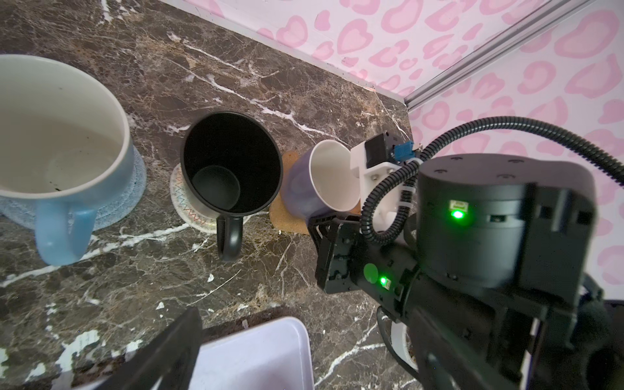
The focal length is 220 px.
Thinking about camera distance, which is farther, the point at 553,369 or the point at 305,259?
the point at 305,259

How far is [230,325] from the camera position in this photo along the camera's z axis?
258 mm

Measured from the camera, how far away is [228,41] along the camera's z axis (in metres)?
0.34

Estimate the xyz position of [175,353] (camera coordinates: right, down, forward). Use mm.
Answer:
(-44, 51, 75)

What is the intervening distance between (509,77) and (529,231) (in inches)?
22.85

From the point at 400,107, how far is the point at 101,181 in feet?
2.07

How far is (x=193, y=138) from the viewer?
190mm

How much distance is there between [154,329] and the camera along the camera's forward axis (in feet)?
0.72

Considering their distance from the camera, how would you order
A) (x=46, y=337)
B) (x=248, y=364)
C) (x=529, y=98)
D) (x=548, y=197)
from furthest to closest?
(x=529, y=98) > (x=248, y=364) > (x=46, y=337) > (x=548, y=197)

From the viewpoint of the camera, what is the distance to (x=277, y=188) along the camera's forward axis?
0.673ft

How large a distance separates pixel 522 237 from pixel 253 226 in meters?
0.26

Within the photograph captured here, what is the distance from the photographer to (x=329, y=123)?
42.1cm

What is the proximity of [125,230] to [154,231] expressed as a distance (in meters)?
0.03

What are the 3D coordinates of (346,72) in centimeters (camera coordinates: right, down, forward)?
(9.5, -25.7, 49.0)

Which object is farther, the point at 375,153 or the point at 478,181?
the point at 375,153

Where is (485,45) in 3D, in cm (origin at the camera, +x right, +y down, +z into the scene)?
(40.5, -31.1, 48.7)

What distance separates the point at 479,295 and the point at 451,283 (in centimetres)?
1.3

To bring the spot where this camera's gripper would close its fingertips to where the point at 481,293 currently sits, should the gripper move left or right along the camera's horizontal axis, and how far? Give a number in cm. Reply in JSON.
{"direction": "right", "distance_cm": 9.2}

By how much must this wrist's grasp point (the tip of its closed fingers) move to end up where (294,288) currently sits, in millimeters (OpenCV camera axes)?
(-12, 74, 217)

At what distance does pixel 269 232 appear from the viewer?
0.31 metres

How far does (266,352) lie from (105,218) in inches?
8.84

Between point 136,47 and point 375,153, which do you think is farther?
point 136,47

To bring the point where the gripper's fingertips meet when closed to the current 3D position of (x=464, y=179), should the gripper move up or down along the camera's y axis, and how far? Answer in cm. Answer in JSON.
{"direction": "up", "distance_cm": 5.8}

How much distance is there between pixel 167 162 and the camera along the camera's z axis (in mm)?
259

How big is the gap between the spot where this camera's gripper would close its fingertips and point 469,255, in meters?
0.09

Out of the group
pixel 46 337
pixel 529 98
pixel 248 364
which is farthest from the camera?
pixel 529 98

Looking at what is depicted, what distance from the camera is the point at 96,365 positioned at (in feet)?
0.64
